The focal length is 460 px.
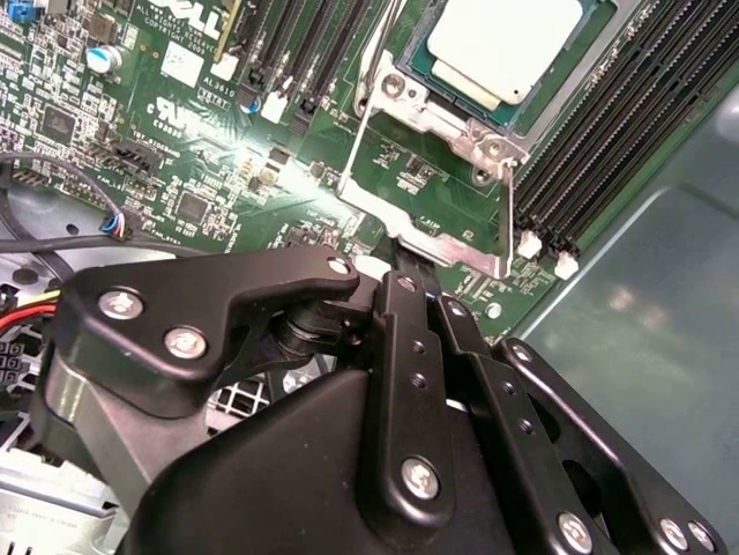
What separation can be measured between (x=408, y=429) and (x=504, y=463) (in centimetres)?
2.0

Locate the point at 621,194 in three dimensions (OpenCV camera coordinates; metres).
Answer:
(0.108, -0.034, 0.192)

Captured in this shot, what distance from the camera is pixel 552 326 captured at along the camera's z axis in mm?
211

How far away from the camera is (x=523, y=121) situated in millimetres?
178

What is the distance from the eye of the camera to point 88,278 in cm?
7.2

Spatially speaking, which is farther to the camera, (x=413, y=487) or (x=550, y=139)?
(x=550, y=139)

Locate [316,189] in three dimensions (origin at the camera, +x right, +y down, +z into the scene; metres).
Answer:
(-0.021, -0.036, 0.193)

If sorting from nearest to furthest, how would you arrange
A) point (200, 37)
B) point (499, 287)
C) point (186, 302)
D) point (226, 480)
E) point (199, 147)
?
point (226, 480)
point (186, 302)
point (200, 37)
point (199, 147)
point (499, 287)

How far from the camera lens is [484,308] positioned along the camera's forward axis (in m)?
0.224

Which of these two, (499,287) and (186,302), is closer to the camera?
(186,302)

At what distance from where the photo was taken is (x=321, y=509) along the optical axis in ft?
0.200

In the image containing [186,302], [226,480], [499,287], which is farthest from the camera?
[499,287]

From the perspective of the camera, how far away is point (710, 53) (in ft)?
0.544

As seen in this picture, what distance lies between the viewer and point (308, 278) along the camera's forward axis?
0.347ft

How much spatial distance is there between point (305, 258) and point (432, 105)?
90mm

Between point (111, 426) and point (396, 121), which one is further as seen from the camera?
point (396, 121)

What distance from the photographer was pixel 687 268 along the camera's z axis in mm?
160

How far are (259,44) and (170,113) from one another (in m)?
0.046

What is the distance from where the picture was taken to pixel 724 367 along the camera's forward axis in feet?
0.442

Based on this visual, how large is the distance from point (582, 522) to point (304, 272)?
72 mm

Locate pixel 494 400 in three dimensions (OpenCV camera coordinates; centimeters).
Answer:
(2.5, 2.5, 9.1)

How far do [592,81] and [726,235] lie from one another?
0.072m

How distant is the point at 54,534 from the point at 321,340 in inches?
6.18
